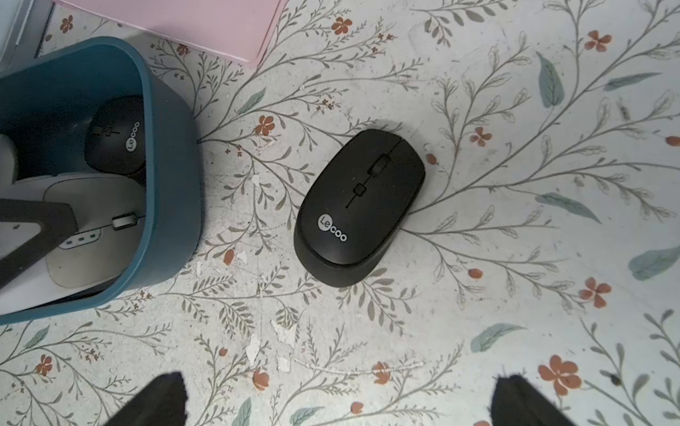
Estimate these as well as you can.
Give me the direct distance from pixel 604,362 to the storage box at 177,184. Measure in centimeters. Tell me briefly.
roughly 26.7cm

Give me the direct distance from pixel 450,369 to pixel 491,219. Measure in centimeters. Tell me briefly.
roughly 8.7cm

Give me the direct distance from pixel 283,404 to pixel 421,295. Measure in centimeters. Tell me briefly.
roughly 11.1cm

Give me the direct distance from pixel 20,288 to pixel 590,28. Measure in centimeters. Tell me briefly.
roughly 35.1cm

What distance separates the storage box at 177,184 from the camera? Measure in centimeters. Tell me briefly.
23.6cm.

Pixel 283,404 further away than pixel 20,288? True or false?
True

